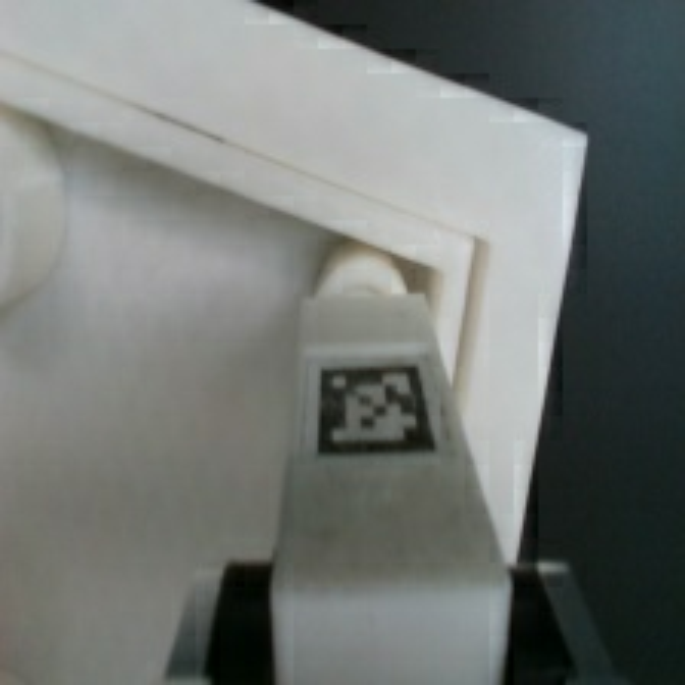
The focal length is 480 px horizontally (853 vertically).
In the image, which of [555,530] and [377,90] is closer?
[377,90]

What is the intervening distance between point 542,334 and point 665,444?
0.07m

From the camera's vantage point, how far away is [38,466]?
16.6 cm

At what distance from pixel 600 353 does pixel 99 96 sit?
0.513ft

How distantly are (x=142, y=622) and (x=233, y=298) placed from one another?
0.07 m

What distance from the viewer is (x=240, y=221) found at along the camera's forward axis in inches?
6.07

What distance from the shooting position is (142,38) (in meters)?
0.12

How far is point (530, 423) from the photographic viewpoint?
13.3 centimetres

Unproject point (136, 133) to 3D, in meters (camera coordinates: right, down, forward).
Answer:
(-0.056, -0.030, 0.128)

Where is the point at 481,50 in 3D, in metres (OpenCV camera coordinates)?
(0.041, -0.049, 0.149)

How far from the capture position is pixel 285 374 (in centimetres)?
16.0

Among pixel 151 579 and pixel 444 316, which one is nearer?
pixel 444 316

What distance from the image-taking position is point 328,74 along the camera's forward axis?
12.5 centimetres

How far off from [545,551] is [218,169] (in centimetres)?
12.9

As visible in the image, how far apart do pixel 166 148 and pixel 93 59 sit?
0.85 inches

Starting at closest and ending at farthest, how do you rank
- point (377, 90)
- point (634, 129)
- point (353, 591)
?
point (353, 591)
point (377, 90)
point (634, 129)

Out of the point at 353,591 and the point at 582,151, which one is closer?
the point at 353,591

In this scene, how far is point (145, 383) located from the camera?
0.16m

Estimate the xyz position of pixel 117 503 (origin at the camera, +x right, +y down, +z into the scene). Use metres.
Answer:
(-0.079, 0.032, 0.168)

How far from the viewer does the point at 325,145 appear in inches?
5.01

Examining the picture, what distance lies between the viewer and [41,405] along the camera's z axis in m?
0.16

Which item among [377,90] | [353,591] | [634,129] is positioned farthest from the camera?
[634,129]

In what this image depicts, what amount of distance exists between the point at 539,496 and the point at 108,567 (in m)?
0.15
